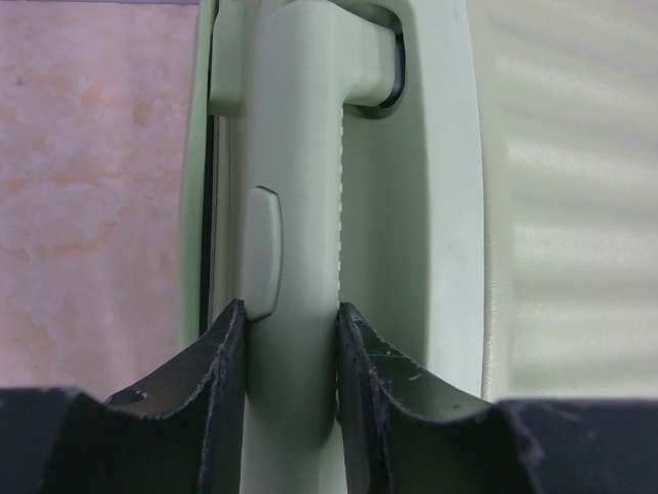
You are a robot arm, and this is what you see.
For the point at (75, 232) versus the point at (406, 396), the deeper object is the point at (75, 232).
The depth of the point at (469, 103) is 15.4 cm.
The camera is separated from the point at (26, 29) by 30.3 cm.
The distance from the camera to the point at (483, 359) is 14.9 cm.
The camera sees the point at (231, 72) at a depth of 15.9 cm.
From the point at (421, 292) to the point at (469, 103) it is 6.7 cm.
